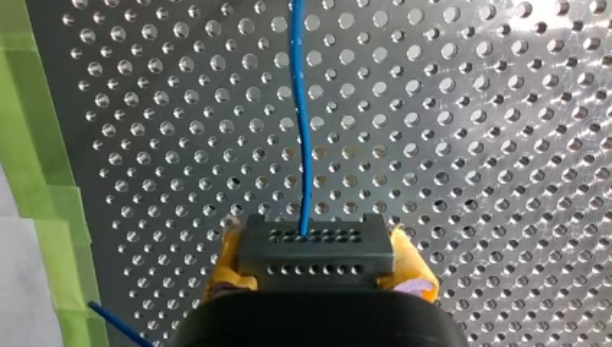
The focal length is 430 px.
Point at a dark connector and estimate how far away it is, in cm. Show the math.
Position in the image: (315, 245)
Edges: (237, 252), (393, 252)
Size in the image = 393 − 237 = 156 px
True size ≈ 4.5 cm
Depth = focal length × true size / size in the image = 430 × 4.5 / 156 = 12.4 cm
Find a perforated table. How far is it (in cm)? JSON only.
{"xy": [469, 145], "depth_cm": 27.8}
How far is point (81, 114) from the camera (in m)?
0.289
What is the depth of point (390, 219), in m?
0.303
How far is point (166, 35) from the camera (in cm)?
26.6
